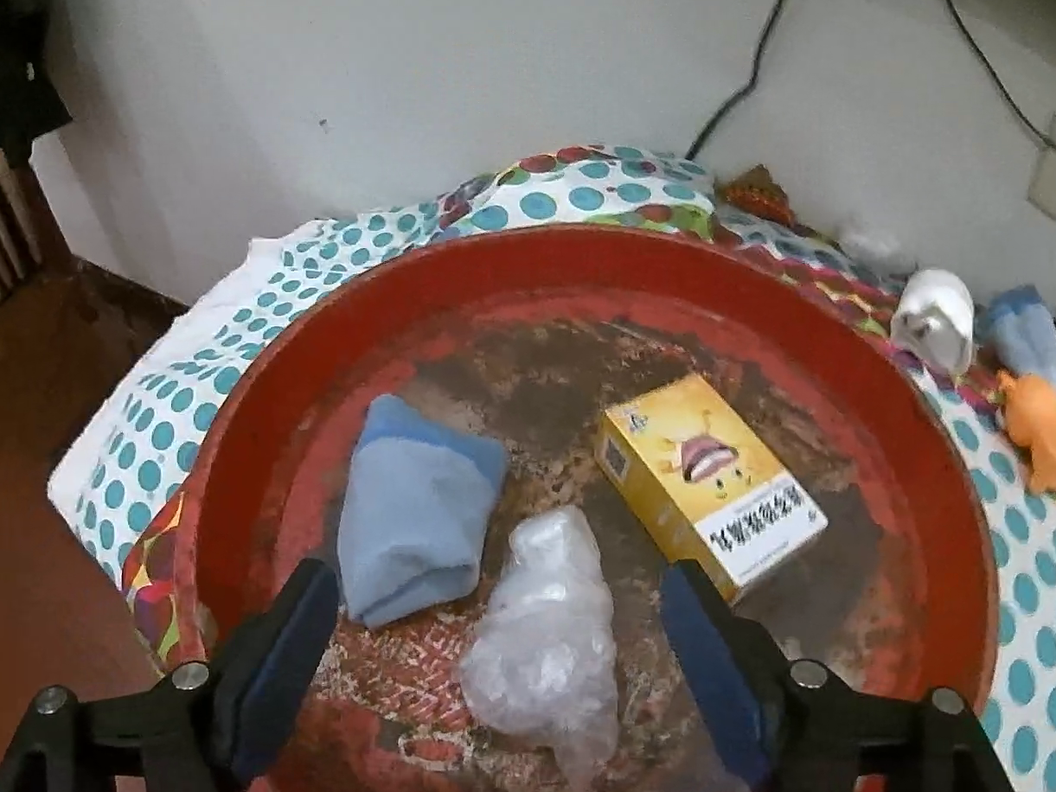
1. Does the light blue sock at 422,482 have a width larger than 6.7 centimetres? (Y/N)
N
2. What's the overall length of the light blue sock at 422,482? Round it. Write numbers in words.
seven centimetres
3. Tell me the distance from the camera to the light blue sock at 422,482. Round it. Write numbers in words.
seventeen centimetres
